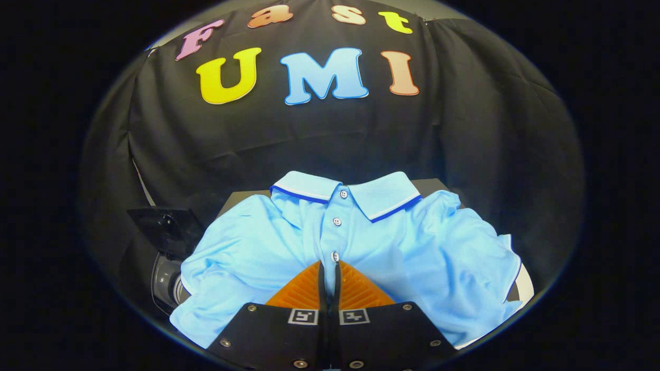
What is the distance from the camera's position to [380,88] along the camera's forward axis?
2.092ft

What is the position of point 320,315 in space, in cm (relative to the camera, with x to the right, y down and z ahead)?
(-0.5, 7.2, 6.1)

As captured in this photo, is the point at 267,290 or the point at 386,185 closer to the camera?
the point at 267,290

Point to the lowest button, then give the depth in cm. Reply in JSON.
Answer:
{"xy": [335, 256], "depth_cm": 13.9}

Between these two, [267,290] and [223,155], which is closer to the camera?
[267,290]

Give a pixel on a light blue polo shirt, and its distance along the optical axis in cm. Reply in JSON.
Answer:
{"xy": [415, 248], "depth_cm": 14.1}

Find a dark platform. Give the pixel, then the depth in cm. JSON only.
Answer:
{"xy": [434, 185], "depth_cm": 24.0}

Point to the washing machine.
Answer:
[167, 283]

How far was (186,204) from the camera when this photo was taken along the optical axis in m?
0.664

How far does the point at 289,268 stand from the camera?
0.446 feet

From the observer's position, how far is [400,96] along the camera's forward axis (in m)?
0.663

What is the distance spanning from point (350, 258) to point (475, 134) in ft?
2.733

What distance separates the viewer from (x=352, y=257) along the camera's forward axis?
14.4cm

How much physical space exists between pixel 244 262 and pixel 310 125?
0.664 metres

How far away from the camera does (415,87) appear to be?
0.644 meters

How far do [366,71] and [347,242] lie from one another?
78.3 centimetres

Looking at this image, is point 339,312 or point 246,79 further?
point 246,79

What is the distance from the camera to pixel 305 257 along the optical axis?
0.468 ft

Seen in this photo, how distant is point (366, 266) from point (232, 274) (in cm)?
12.6

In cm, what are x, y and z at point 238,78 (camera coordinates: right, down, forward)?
(-40.2, -54.4, 53.3)

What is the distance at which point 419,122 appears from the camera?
2.426 feet
